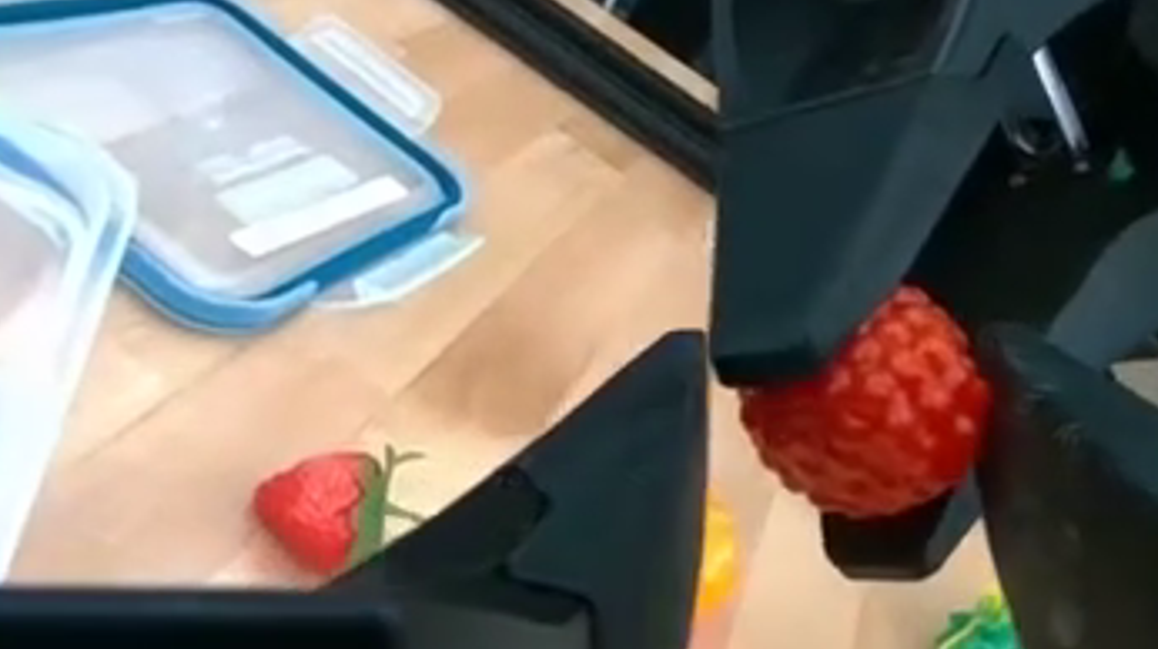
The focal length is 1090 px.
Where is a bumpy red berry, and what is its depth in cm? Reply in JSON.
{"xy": [865, 403], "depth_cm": 9.7}
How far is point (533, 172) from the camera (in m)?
0.555
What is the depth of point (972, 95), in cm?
11.4
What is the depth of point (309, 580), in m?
0.294
